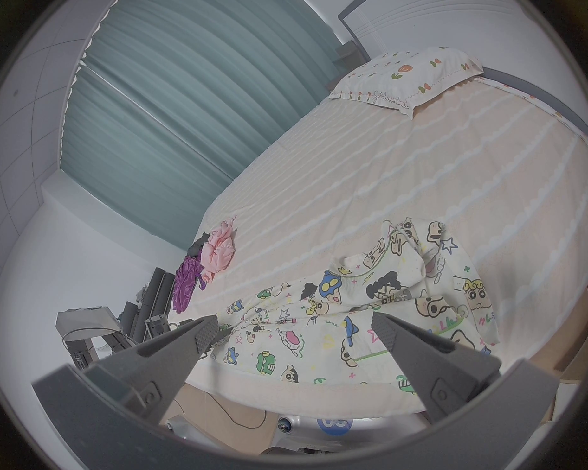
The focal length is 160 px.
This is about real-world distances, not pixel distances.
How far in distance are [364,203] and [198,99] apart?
66.12 inches

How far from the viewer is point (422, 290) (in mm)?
176

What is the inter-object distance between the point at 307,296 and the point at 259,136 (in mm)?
1580

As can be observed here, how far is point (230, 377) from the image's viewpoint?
0.30m

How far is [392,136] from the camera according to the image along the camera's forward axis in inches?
13.73

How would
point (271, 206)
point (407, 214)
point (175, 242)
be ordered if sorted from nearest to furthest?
point (407, 214) < point (271, 206) < point (175, 242)

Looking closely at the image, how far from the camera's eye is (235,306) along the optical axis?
1.278ft

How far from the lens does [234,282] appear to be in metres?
0.50

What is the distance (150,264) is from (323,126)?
8.983 feet

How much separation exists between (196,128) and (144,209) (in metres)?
1.43

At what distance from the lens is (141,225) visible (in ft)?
6.38

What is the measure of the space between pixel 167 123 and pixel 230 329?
6.112 feet

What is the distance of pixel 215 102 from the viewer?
3.657 feet

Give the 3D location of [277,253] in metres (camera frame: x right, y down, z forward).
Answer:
(-0.042, 0.048, 0.425)

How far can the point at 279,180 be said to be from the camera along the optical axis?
2.224 ft

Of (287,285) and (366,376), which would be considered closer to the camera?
(366,376)

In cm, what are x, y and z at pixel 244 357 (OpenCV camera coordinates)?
(-10.2, 25.8, 28.7)

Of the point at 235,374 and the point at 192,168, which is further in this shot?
the point at 192,168

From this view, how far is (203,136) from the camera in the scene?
1322 mm

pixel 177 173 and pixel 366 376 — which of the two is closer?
pixel 366 376

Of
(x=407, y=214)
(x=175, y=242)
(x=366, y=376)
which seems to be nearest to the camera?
(x=366, y=376)

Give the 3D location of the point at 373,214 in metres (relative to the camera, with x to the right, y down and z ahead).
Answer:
(0.151, -0.039, 0.292)

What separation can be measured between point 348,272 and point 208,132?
1.74m
